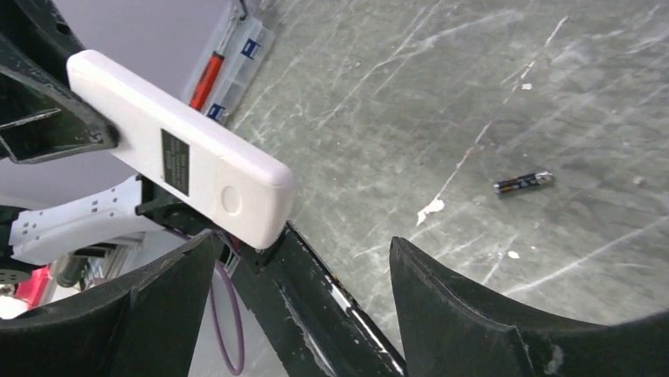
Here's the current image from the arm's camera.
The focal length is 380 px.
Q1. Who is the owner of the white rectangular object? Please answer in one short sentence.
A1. The photo does not show who owns it.

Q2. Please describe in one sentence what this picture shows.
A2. The picture shows dark gripper fingers and a white rectangular device with a dark panel above a scuffed grey surface on which a small battery lies.

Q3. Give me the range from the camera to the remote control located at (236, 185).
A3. The distance between the lens and the remote control located at (236, 185) is 173 mm.

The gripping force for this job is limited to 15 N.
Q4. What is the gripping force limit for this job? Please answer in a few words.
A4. 15 N

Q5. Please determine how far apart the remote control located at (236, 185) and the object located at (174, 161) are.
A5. The distance separating the remote control located at (236, 185) and the object located at (174, 161) is roughly 37 mm.

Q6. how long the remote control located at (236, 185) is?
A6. Physically, the remote control located at (236, 185) is about 133 mm in length.

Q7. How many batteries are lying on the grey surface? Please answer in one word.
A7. One

